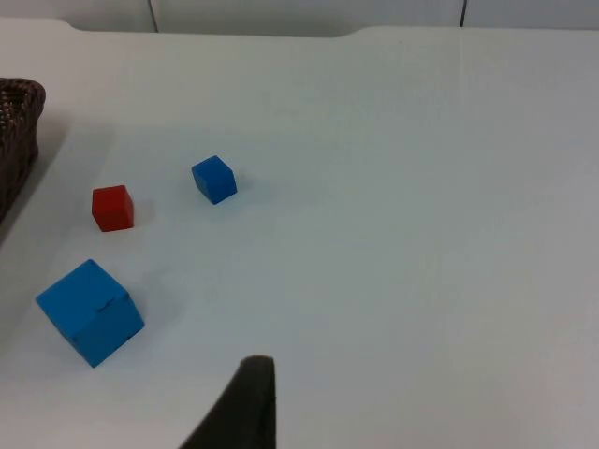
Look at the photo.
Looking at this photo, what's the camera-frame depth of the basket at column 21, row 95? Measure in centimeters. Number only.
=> 56.5
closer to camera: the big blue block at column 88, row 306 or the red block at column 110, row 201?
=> big blue block
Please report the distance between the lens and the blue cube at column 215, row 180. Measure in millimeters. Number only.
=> 526
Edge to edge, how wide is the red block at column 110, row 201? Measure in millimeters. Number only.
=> 36
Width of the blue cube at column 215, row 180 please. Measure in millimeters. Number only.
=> 37
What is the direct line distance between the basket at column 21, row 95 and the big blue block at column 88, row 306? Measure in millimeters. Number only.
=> 271
